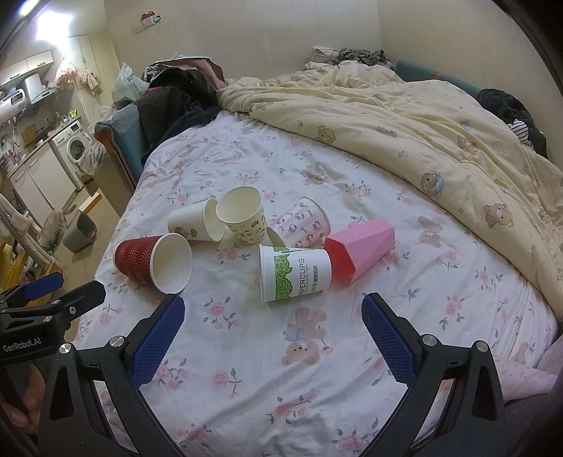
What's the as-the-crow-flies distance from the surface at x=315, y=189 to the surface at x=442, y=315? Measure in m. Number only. 0.320
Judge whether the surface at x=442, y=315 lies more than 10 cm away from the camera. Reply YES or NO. YES
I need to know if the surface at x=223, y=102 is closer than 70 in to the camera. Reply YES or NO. YES
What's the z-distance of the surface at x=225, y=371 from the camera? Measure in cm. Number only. 21.3
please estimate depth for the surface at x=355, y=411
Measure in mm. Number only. 153
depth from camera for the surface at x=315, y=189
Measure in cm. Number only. 41.8
